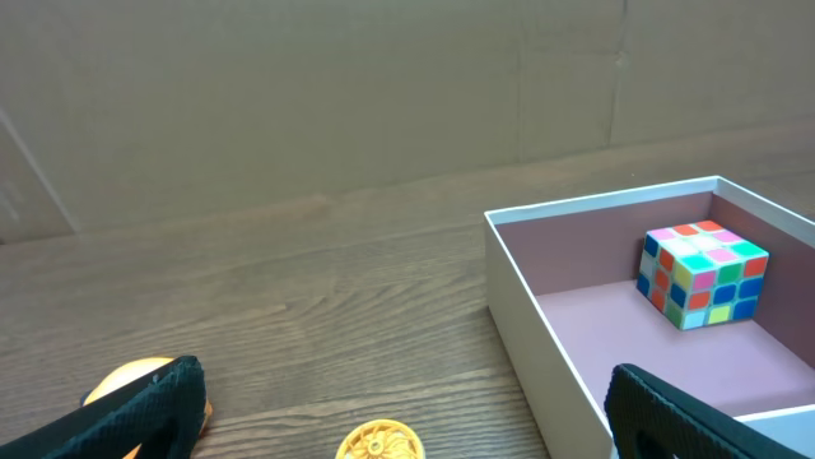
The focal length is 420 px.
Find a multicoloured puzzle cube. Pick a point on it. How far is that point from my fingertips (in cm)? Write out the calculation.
Where the fingertips would meet: pixel (404, 377), depth ≈ 9.5 cm
Multicoloured puzzle cube: pixel (701, 281), depth ≈ 28.5 cm
Forward = object depth - fingertip depth = 28.5 - 9.5 = 19.0 cm
Right of the fingertips ≈ 20.4 cm
Down from the fingertips ≈ 0.1 cm
Straight-line distance = sqrt(forward^2 + right^2 + down^2) = sqrt(19.0^2 + 20.4^2 + 0.1^2) = 27.9 cm
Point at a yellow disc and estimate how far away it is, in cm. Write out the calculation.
Position in the image: (383, 439)
Edge pixels: (345, 439), (419, 439)
Size in the image = 419 - 345 = 74 px
Real size ≈ 4.4 cm
Depth = focal length * real size / size in the image = 420 * 4.4 / 74 = 25.0 cm
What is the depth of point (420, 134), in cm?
58.4
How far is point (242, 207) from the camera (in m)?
0.607
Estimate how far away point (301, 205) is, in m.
0.590
